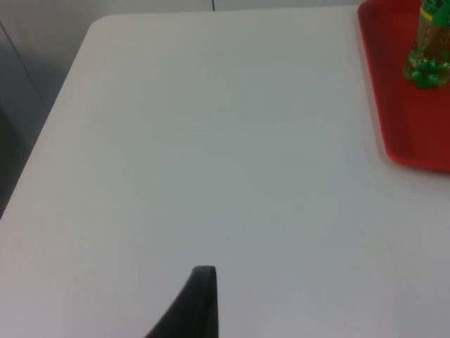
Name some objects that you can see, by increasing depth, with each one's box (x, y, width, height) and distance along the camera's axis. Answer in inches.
- red tray: [358, 0, 92, 172], 21.2 in
- green plastic bottle: [404, 0, 46, 89], 21.8 in

